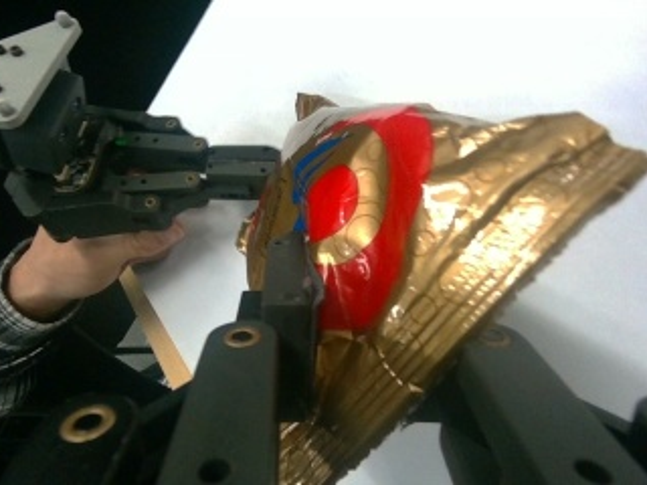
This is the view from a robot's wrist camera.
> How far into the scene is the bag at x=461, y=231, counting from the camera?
In this image, the depth of the bag at x=461, y=231 is roughly 6.9 centimeters.
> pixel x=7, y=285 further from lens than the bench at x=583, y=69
yes
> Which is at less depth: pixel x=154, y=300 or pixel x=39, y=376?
In the depth comparison of pixel x=154, y=300 and pixel x=39, y=376, the closer one is pixel x=154, y=300.
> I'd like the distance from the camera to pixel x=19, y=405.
Measured from the camera, pixel x=19, y=405 is 38.3 centimeters away.
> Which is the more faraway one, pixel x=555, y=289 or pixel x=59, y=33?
In terms of distance to the camera, between pixel x=555, y=289 and pixel x=59, y=33 the larger belongs to pixel x=59, y=33.
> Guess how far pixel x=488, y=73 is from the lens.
Pixel x=488, y=73 is at a depth of 17.6 centimeters.
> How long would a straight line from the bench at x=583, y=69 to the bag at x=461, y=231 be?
A string stretched from the bench at x=583, y=69 to the bag at x=461, y=231 would measure 11.9 centimeters.
